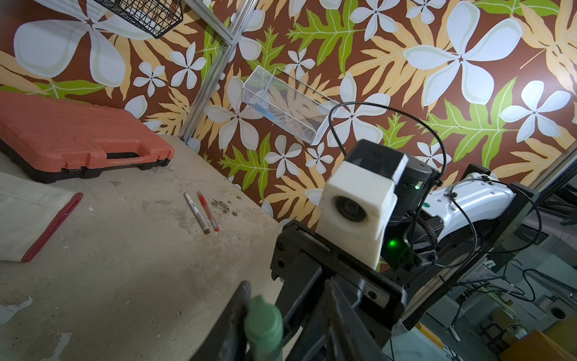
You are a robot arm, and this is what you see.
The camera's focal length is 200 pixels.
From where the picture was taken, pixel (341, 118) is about 67 cm away.
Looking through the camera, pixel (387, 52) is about 61 cm away.
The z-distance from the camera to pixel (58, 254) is 26 cm.
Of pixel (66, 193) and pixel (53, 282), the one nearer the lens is pixel (53, 282).
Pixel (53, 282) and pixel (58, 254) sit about 4 cm from each other.
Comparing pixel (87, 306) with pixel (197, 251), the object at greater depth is pixel (197, 251).
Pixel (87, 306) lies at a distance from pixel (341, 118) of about 68 cm.
